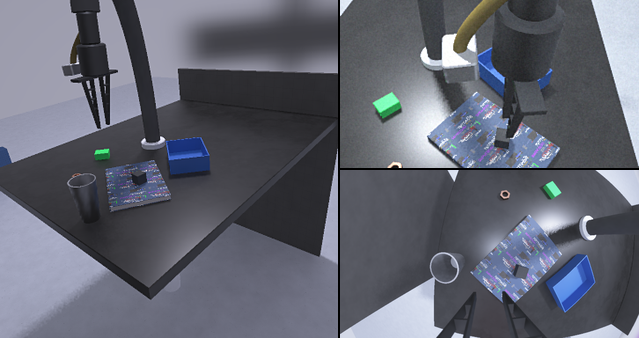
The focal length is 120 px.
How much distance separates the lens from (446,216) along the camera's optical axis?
0.318 metres

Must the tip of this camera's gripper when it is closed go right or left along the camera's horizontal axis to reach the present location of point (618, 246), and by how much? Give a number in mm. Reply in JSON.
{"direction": "right", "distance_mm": 644}

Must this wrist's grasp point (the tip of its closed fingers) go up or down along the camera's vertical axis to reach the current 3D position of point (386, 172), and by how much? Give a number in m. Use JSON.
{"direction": "up", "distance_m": 0.341}

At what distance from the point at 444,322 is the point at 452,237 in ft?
0.991

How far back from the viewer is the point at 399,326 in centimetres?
114.5

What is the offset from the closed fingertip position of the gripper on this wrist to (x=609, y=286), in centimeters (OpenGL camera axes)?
(58.9, -11.4, -21.3)

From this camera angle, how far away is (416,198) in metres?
0.472

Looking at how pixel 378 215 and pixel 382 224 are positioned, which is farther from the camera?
pixel 382 224

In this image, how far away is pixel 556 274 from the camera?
322 mm

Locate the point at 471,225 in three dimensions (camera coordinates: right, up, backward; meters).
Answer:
(-0.051, 0.080, -0.320)

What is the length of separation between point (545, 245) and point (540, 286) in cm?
13.1

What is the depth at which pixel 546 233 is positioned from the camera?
1.008 feet

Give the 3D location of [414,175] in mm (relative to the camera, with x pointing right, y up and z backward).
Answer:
(-358, 373, -384)

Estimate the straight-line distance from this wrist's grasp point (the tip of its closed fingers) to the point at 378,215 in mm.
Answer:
466

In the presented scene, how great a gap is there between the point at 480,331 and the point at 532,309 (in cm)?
19.9

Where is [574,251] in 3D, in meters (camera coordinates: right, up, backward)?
(0.292, 0.009, -0.324)

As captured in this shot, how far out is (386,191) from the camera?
26.5cm

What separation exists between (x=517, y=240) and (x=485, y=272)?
0.125 metres

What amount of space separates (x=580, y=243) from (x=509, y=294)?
1.006 feet

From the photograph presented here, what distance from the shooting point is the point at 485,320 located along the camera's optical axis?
13.46 inches

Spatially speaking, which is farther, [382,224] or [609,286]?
[609,286]

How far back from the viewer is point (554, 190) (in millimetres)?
286

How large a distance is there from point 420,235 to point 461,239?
0.440 m

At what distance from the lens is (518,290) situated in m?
0.319
